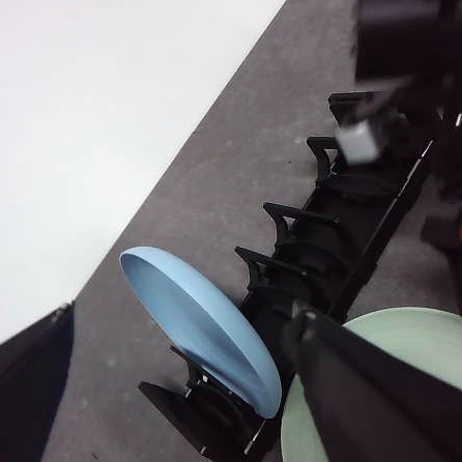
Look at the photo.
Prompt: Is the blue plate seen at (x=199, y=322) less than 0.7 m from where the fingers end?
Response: Yes

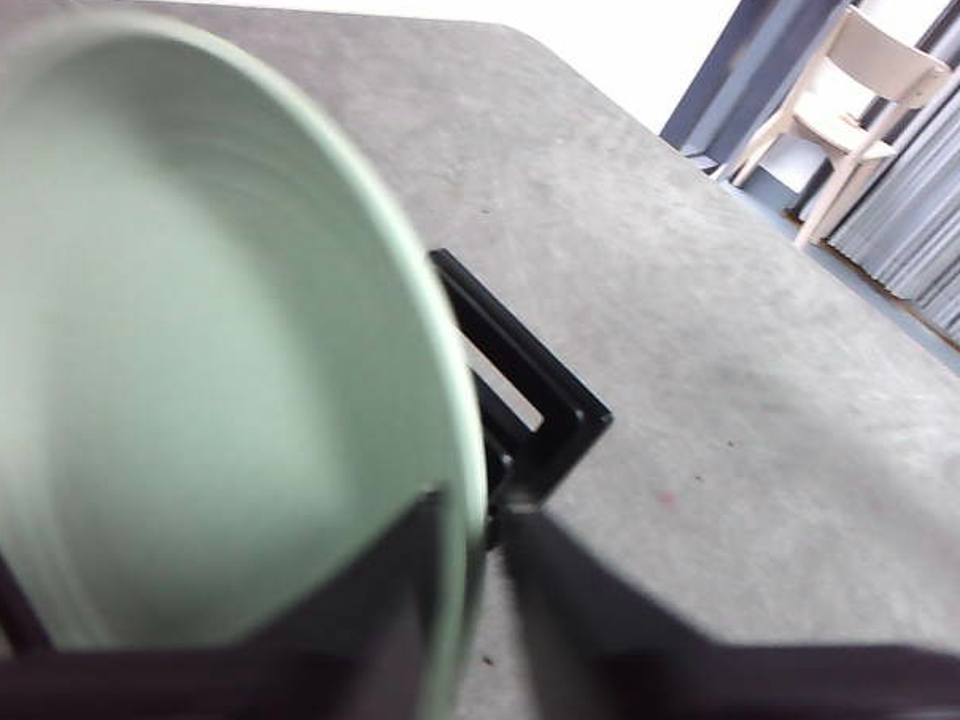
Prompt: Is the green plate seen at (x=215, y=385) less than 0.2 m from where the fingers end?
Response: Yes

